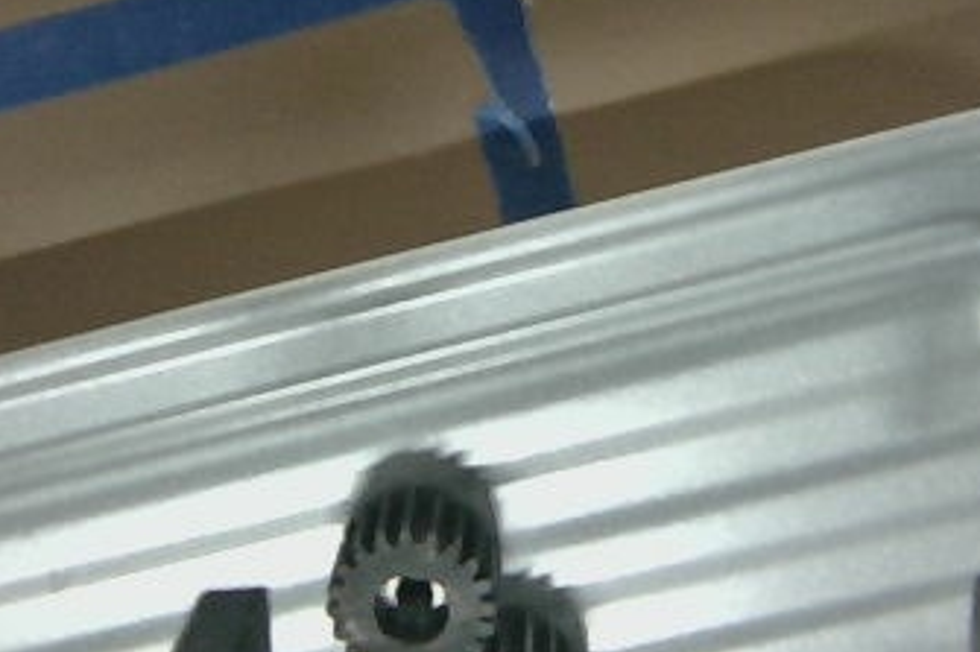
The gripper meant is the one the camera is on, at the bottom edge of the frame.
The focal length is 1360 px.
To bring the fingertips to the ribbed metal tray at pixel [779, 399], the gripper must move 2.2 cm to the right, 2.3 cm up and 1.9 cm forward.
